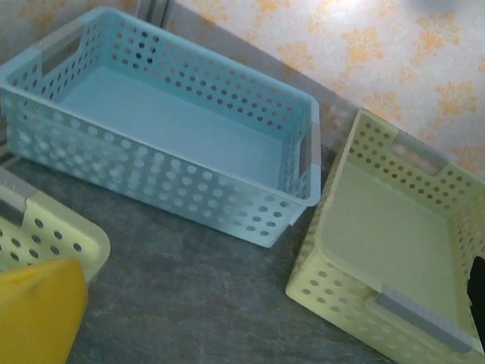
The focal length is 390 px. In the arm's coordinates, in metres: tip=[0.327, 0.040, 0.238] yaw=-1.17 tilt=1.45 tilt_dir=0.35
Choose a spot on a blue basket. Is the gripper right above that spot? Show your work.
Blue basket: pixel (122, 106)
Spot straight below the gripper: below the image
Gap right in the image ≈ -0.107 m
Gap up in the image ≈ 0.347 m
Image right, in the arm's axes = (cos(yaw), sin(yaw)) = (cos(-1.17), sin(-1.17)) = (0.390, -0.921)
Image up, in the arm's axes = (-sin(yaw), cos(yaw)) = (0.921, 0.390)
Move = gap right × image right + gap up × image up = -0.107 × (0.390, -0.921) + 0.347 × (0.921, 0.390) = (0.278, 0.234) m
Target = tip + move = (0.327, 0.040) + (0.278, 0.234) = (0.605, 0.274) m
Length of the move = √(0.278² + 0.234²) = 0.363 m
Lined up (within 0.02 m)? 0.363 ≥ 0.02, so no
